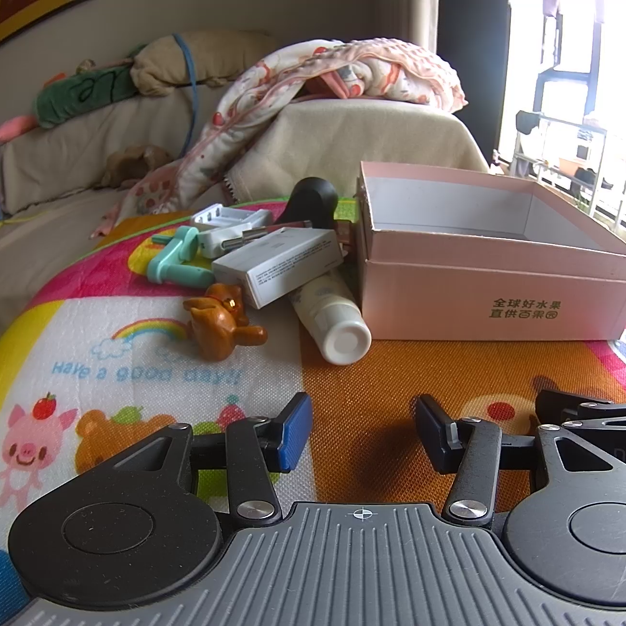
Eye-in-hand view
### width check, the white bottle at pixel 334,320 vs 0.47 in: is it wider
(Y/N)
Y

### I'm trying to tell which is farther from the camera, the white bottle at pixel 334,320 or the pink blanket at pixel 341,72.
I think the pink blanket.

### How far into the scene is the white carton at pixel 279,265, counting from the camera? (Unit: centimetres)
I'd say 20.6 cm.

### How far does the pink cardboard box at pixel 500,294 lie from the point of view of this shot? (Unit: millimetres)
Maybe 196 mm.

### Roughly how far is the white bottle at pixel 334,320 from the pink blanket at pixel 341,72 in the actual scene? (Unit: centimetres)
Around 39.4 cm.

